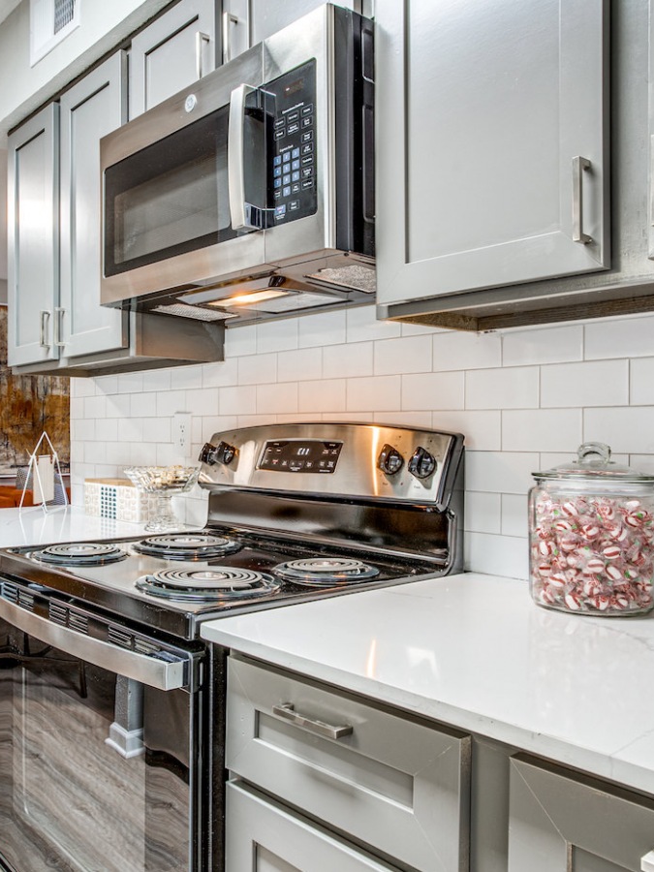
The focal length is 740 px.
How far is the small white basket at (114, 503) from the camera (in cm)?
238.9
